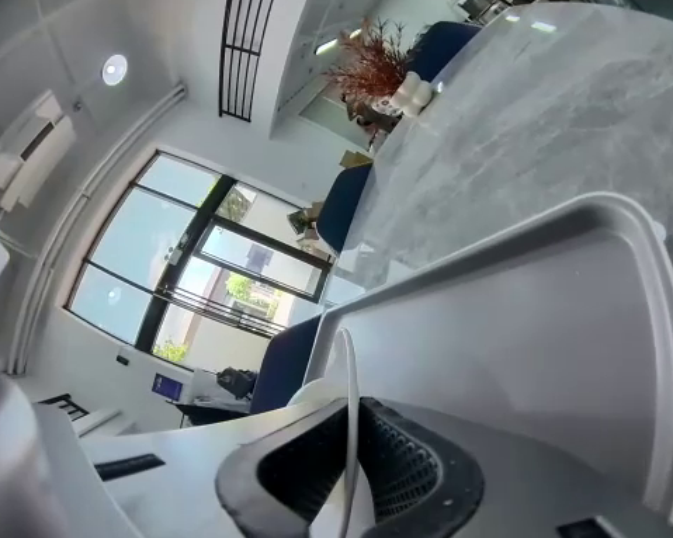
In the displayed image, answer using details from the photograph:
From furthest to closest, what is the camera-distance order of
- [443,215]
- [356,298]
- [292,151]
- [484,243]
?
[292,151] > [356,298] > [443,215] > [484,243]

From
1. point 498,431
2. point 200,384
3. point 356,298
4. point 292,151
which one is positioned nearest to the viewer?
point 498,431

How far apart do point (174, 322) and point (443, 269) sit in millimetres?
4045

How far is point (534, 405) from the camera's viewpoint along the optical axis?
0.200ft

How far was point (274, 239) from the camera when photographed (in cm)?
399.5

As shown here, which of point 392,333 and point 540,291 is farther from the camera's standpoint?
point 392,333

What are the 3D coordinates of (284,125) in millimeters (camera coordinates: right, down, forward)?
(-1191, -3216, 4358)

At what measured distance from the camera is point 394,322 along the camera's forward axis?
0.199m

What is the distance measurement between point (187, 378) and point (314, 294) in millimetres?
2545

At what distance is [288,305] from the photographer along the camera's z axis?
3791 mm

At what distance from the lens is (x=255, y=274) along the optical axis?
12.214 ft

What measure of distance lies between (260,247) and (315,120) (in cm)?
327.5

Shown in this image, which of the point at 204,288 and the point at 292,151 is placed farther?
the point at 292,151

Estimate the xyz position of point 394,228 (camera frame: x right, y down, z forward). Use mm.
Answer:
(92, -67, 334)

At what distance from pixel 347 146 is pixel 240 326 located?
14.864 ft

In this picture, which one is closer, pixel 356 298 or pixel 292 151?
pixel 356 298

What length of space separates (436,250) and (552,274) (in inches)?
5.17

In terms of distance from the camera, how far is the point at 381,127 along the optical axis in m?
4.096

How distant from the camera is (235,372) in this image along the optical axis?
8.193ft

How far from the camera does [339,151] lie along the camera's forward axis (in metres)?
4.683

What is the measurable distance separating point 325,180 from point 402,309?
456.8cm

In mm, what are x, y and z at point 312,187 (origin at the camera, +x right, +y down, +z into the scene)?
(-487, -1635, 4199)

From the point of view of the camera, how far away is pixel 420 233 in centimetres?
25.1
